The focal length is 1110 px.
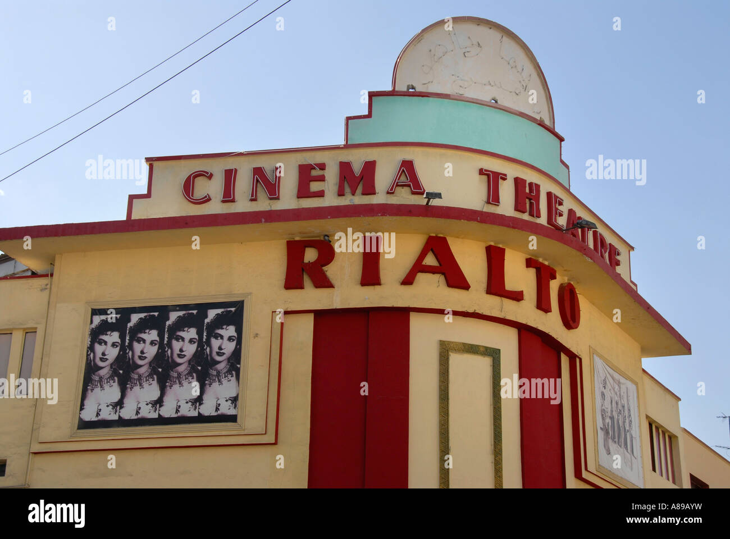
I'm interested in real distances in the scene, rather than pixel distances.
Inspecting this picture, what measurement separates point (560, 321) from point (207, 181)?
7.55m

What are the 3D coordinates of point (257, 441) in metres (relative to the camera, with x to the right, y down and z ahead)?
(-1.93, 3.08, 19.83)

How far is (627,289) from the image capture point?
23297 mm

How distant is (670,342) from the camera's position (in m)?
26.0

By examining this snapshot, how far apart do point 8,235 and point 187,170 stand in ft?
12.2

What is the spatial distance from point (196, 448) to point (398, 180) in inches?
246

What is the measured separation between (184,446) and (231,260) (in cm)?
367

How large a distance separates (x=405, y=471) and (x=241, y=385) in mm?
3459

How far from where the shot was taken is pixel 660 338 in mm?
25781

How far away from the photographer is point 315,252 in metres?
21.0

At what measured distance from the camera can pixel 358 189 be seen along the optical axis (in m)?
21.2

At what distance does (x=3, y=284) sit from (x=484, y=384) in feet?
32.7

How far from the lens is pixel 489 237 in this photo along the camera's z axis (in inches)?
824

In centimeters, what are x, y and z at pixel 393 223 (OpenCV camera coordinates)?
(52, -84, 2042)

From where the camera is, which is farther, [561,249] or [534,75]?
[534,75]

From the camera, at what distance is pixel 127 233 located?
21.3 m

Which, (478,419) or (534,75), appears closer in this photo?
(478,419)

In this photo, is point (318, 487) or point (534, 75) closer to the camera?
point (318, 487)

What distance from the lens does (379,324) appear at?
20.3m

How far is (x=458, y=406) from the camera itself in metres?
19.9

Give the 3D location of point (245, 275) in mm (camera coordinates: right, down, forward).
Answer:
(-2292, 123, 21156)
